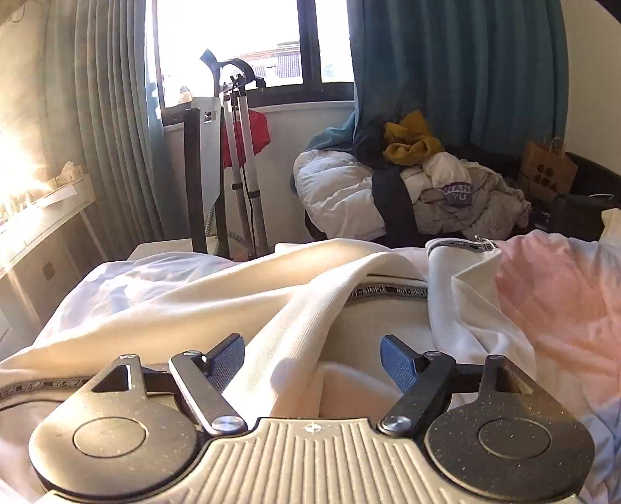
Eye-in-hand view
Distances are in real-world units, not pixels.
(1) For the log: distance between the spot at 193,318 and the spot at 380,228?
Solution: About 768 mm.
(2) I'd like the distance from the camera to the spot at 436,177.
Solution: About 911 mm.
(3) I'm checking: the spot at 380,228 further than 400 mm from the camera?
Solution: Yes.
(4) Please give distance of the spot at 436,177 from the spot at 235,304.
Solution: About 902 mm.
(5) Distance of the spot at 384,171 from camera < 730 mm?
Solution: No.
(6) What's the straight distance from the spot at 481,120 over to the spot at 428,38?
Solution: About 537 mm.
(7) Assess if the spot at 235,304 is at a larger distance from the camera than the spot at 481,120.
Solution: No.
